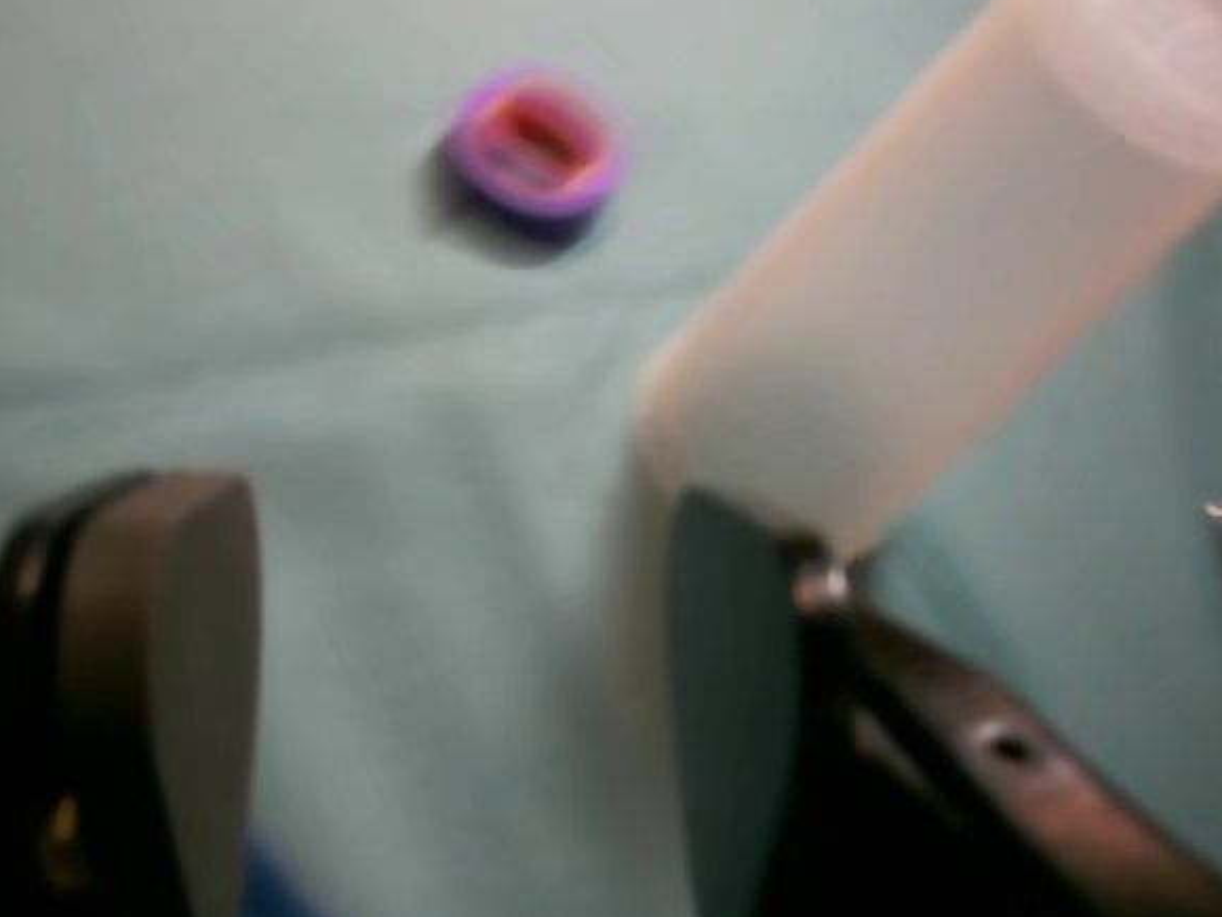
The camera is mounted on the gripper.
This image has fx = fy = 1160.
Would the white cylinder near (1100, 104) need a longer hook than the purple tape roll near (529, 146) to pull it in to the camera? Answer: no
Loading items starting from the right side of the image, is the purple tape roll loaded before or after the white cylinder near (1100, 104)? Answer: after
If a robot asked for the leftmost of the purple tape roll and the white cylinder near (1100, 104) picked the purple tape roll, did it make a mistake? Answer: no
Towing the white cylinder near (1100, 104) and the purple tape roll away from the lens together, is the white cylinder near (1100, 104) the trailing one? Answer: yes
